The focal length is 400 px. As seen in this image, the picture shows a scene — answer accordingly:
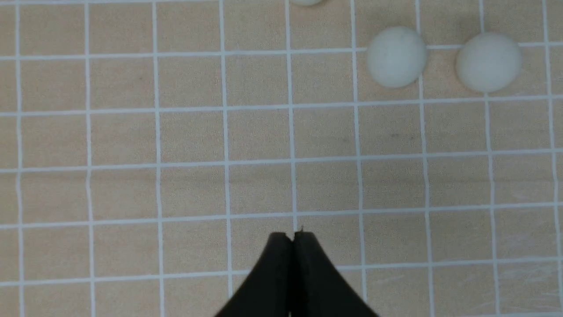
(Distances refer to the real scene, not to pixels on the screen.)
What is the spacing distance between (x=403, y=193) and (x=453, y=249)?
5.4 centimetres

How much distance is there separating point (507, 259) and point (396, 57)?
0.549ft

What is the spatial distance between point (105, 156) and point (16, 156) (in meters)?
0.061

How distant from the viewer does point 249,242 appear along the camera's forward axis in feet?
0.925

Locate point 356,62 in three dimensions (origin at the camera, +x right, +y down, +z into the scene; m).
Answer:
(0.053, -0.074, 0.289)

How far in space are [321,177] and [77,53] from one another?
19.4cm

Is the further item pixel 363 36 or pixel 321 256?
pixel 363 36

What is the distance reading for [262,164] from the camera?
28.4 centimetres

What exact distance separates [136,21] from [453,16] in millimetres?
229

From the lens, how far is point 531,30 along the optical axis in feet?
0.965

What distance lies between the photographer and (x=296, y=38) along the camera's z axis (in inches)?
11.33

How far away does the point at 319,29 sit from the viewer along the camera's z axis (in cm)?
28.9

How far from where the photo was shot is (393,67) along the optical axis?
0.256 meters

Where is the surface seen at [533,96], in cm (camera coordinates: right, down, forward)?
(18.3, -4.9, 29.3)

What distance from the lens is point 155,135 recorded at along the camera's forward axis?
28.2cm

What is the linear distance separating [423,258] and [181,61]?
0.734 feet

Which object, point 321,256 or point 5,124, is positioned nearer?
point 321,256

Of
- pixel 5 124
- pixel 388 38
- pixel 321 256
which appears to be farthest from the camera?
pixel 5 124

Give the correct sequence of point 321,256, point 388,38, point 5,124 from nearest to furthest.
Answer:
point 321,256 → point 388,38 → point 5,124

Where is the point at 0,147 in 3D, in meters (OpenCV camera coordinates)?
(-0.197, -0.012, 0.277)

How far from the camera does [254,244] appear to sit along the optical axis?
282 mm

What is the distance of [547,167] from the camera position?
291 mm
